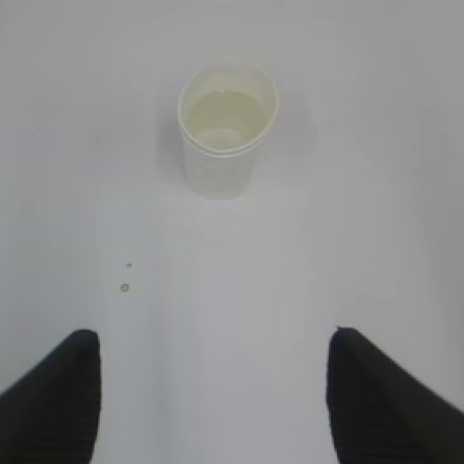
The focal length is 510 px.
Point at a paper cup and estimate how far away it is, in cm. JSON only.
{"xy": [217, 172], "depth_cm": 36.5}
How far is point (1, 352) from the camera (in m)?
0.356
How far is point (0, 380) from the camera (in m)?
0.348
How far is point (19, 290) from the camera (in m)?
0.375
